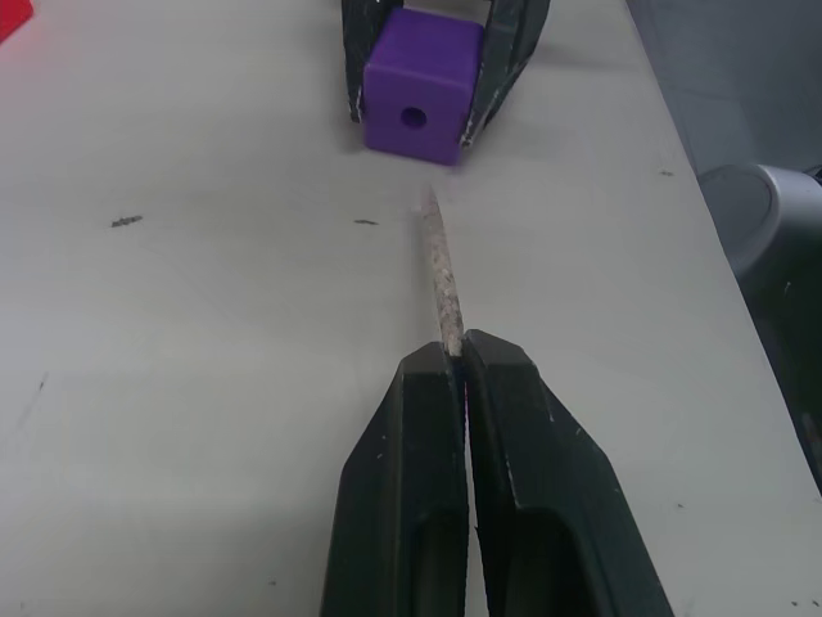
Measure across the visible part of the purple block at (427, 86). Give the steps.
True size ≈ 2.9 cm
Opposite edges: (364, 73), (472, 96)
Size in the image = √((472 - 364)² + (96 - 73)²) = 110 px
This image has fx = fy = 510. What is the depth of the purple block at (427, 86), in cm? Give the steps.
Depth = focal length × true size / size in the image = 510 × 2.9 / 110 = 13.4 cm
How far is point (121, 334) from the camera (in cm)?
11.8
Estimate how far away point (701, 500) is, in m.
0.107
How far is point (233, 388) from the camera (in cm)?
11.2
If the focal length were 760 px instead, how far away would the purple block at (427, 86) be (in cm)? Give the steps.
Depth = focal length × true size / size in the image = 760 × 2.9 / 110 = 20.0 cm
